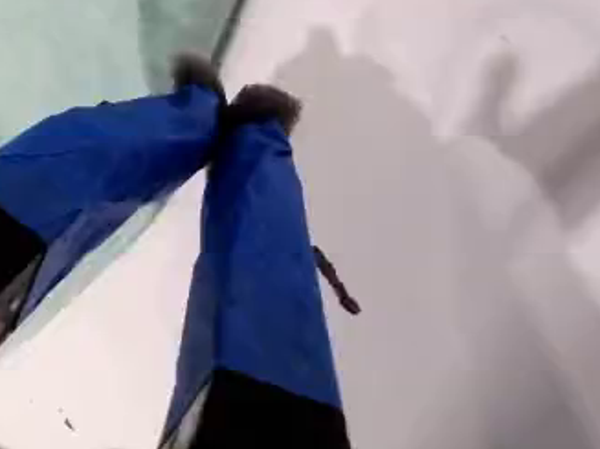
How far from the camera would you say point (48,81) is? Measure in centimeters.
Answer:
24.7 cm
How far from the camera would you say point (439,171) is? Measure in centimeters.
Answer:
18.3 cm
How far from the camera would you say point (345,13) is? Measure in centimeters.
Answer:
19.3 cm
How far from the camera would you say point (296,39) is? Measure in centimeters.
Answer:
20.0 cm
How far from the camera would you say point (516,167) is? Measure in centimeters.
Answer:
17.4 cm
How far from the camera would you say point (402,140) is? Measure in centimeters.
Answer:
18.7 cm
